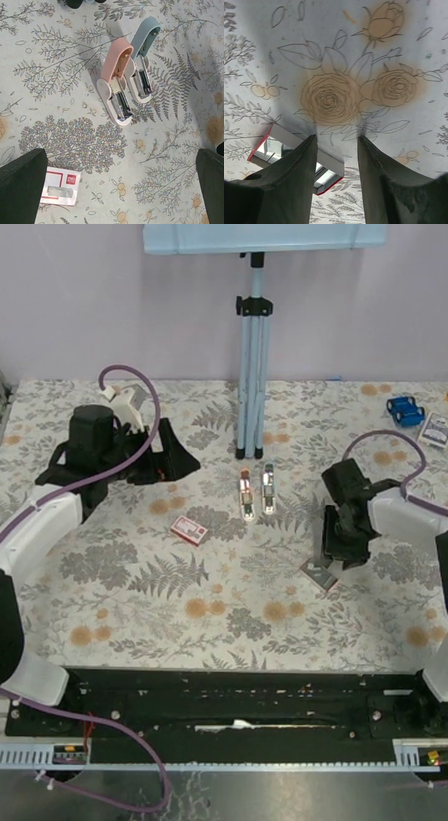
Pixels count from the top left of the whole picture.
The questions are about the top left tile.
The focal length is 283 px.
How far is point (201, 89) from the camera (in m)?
0.452
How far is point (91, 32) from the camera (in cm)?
35.2
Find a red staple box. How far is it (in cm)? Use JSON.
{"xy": [61, 186], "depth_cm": 29.2}
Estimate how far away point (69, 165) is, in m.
0.317
